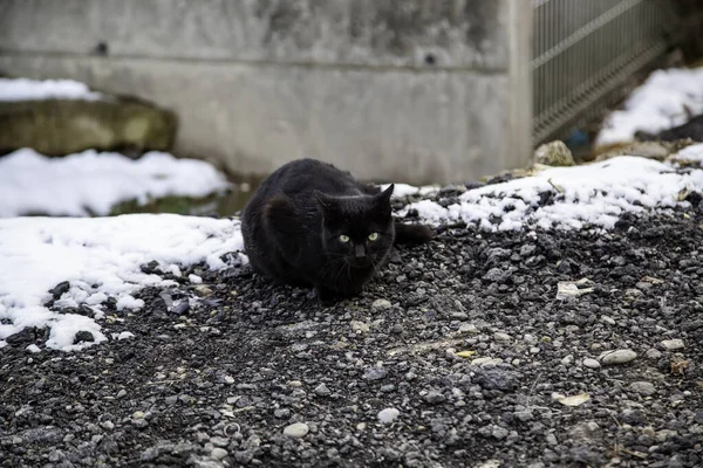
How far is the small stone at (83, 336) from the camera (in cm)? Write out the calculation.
Opposite edges: (73, 341), (94, 338)
Actual span ≈ 9.6 cm
Span in the image = sqrt((94 - 73)^2 + (341 - 338)^2) = 21 px
Focal length ≈ 910 px
Depth = focal length * actual span / span in the image = 910 * 9.6 / 21 = 416.0 cm
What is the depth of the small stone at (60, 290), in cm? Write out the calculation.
Opposite edges: (52, 296), (69, 282)
Actual span ≈ 10.7 cm
Span in the image = sqrt((69 - 52)^2 + (296 - 282)^2) = 22 px
Depth = focal length * actual span / span in the image = 910 * 10.7 / 22 = 442.6 cm
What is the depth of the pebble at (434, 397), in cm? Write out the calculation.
Opposite edges: (423, 397), (445, 397)
Actual span ≈ 8.0 cm
Span in the image = 445 - 423 = 22 px
Depth = focal length * actual span / span in the image = 910 * 8.0 / 22 = 330.9 cm
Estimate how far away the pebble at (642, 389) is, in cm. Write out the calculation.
Opposite edges: (629, 387), (655, 388)
Actual span ≈ 9.4 cm
Span in the image = sqrt((655 - 629)^2 + (388 - 387)^2) = 26 px
Depth = focal length * actual span / span in the image = 910 * 9.4 / 26 = 329.0 cm
